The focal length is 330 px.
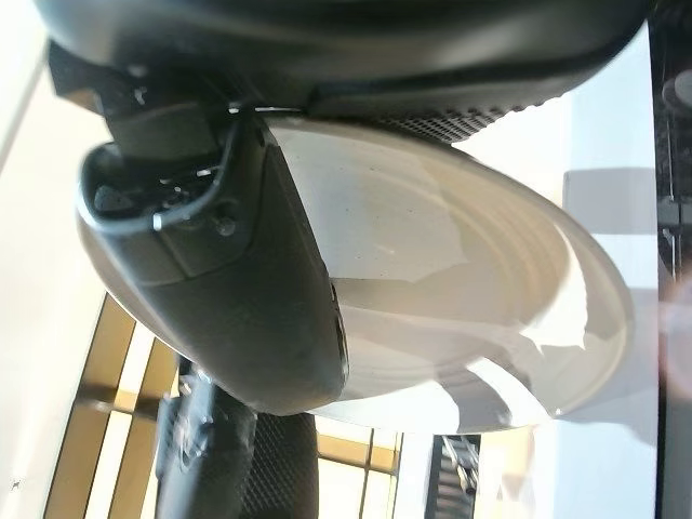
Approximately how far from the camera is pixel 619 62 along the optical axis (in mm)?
207

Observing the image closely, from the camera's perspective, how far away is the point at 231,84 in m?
0.050

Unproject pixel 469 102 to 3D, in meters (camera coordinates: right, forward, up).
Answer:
(0.021, 0.054, 0.028)

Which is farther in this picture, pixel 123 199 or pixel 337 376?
pixel 337 376

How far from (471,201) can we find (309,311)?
0.057 metres

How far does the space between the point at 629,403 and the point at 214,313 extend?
187 millimetres

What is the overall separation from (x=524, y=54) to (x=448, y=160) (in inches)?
1.24

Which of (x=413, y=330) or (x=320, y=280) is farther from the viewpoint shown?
(x=413, y=330)

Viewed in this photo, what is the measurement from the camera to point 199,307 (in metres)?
0.064

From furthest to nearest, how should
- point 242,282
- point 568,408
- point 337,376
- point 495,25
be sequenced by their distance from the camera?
point 568,408 → point 337,376 → point 242,282 → point 495,25

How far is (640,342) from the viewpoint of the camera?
0.517 feet

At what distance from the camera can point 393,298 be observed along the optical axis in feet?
0.471

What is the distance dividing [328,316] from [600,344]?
0.123 metres

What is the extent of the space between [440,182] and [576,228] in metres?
0.047

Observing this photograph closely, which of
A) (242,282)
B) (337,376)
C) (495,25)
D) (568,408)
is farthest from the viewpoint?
(568,408)

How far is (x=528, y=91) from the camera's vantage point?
0.050 m

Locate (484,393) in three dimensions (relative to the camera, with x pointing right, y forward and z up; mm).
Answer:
(75, 176, -66)

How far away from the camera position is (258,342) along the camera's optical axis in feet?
0.233

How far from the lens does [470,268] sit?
12.1cm

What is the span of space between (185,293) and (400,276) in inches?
3.51

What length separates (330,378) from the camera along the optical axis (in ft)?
0.284

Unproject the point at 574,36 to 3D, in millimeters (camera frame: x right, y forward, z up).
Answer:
(31, 43, 31)

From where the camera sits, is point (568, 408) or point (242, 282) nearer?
point (242, 282)
